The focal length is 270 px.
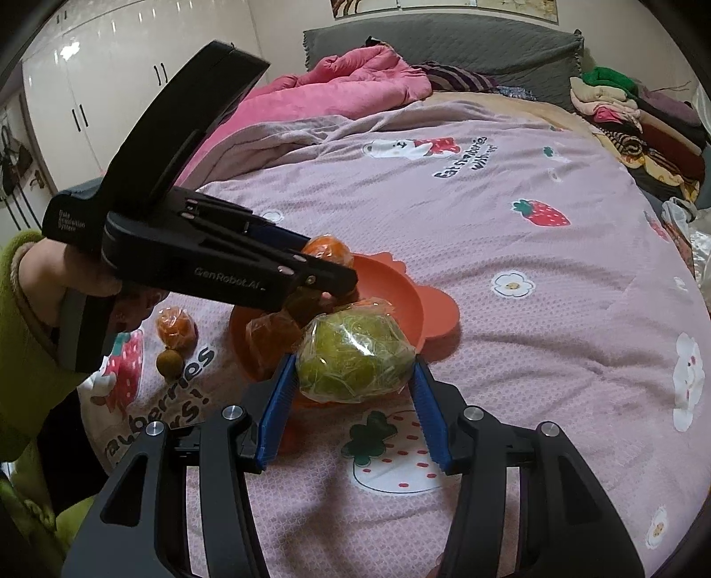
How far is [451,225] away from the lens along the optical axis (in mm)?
254

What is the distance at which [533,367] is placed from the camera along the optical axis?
14.6 centimetres

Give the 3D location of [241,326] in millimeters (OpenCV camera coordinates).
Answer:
(-85, 25, 197)

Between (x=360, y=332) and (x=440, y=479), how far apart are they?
3.83 inches

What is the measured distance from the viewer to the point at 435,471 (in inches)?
4.74

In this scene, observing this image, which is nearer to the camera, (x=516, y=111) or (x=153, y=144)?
(x=153, y=144)

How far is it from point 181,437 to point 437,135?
58.9cm

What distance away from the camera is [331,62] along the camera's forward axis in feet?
3.379

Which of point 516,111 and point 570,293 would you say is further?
point 516,111

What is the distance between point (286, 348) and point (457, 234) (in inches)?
7.24

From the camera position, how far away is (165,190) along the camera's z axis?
0.092 meters

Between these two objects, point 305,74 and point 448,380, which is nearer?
point 448,380

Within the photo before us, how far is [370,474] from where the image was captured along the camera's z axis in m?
0.128

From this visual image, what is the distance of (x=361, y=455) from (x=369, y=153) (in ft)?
1.431

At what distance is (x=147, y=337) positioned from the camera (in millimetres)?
223

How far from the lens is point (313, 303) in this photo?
180 millimetres

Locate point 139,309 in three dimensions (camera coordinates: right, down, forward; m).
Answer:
(-0.119, 0.009, 0.118)

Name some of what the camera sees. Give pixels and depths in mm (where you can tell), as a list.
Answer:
- rumpled pink quilt (351, 85): 619 mm
- grey headboard (445, 45)
